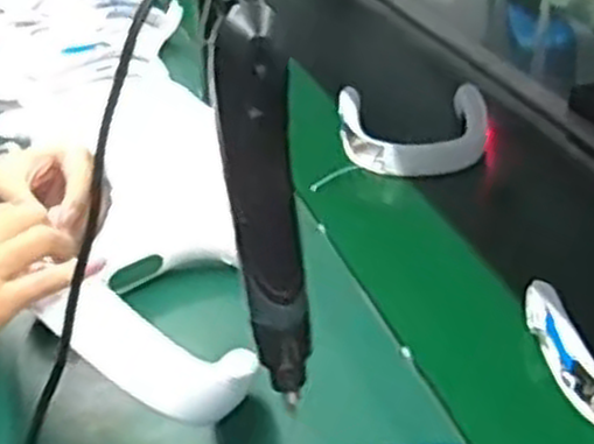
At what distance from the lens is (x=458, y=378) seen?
110.7cm

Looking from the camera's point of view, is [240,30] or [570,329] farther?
[570,329]

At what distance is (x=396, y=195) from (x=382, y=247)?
7.6 cm

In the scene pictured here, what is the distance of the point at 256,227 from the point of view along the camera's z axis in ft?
1.577

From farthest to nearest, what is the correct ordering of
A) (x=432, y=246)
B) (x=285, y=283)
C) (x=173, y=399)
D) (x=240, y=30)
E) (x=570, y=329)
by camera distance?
(x=432, y=246) → (x=570, y=329) → (x=173, y=399) → (x=285, y=283) → (x=240, y=30)

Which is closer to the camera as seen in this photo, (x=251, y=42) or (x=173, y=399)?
(x=251, y=42)

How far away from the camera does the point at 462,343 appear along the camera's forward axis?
1.129m

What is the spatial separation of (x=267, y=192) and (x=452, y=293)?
2.372ft

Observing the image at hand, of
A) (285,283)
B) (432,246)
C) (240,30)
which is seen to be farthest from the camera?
(432,246)

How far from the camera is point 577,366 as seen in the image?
2.613ft

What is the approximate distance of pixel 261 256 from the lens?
48.5 cm

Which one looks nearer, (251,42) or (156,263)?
(251,42)

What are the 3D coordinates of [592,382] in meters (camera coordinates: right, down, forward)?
(0.251, 0.138, 0.784)

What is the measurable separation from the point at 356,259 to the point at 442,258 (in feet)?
0.361

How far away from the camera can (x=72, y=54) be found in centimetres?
142.1

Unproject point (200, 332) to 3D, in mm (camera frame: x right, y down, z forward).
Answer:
(-91, 105, 930)

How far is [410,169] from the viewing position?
122.4cm

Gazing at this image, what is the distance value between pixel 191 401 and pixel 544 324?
379mm

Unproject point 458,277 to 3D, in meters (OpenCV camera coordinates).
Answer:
(0.203, 0.071, 1.172)

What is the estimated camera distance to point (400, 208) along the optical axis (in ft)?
3.975

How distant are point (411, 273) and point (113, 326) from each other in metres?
0.614

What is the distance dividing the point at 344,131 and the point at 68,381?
0.568 meters

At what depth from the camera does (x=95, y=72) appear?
1.392 meters
